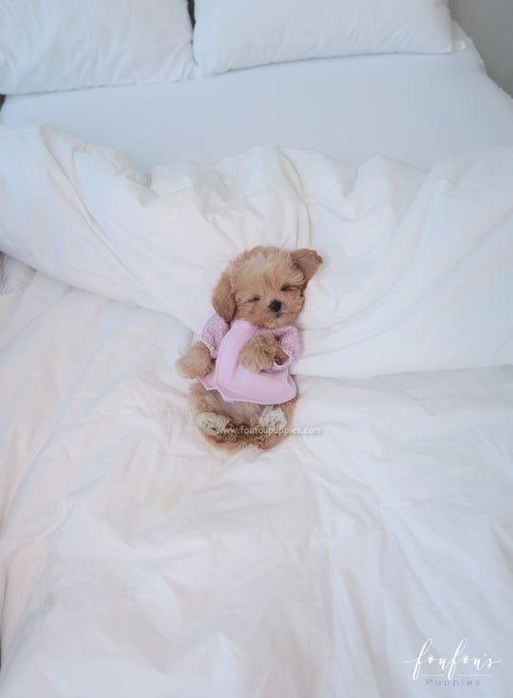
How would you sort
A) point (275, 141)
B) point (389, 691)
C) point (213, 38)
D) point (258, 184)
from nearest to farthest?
1. point (389, 691)
2. point (258, 184)
3. point (275, 141)
4. point (213, 38)

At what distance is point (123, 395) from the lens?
86 cm

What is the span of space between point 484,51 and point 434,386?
203 cm

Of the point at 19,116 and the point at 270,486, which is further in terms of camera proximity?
the point at 19,116

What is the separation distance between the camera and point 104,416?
0.84 meters

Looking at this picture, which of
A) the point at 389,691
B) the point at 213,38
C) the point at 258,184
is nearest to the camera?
the point at 389,691

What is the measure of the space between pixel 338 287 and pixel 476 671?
1.99 feet

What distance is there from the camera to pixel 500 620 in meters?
0.58

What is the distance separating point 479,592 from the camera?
601mm

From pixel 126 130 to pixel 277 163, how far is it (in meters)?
0.63

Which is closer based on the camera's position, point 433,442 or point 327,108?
point 433,442

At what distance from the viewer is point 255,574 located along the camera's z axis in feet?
2.14

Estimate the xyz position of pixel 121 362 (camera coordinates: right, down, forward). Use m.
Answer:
(-0.27, 0.03, 0.92)

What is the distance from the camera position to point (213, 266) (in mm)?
923

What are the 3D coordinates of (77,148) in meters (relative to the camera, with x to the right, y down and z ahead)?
(-0.39, -0.43, 1.01)

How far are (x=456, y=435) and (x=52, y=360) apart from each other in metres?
0.76

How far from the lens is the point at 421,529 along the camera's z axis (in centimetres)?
67

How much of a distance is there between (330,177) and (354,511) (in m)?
0.69

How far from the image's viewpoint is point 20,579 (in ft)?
2.28

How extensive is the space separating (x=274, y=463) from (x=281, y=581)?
0.18 meters

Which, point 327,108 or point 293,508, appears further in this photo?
point 327,108

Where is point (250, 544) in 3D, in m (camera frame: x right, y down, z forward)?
(-0.01, 0.28, 0.67)

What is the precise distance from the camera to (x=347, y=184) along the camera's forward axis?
101cm
